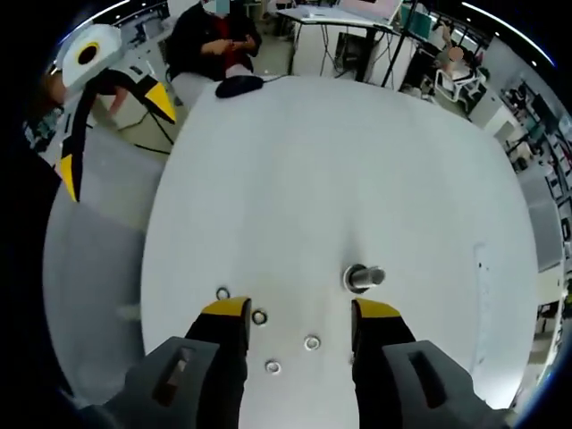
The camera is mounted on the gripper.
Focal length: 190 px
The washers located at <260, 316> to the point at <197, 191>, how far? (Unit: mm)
Approximately 194mm.

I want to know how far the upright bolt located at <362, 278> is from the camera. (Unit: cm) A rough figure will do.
Approximately 17cm.

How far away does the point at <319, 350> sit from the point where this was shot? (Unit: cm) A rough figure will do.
Approximately 18cm.

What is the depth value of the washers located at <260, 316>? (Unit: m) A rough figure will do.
Approximately 0.20m.

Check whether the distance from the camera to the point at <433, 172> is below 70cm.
Yes.

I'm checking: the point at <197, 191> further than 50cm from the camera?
No.

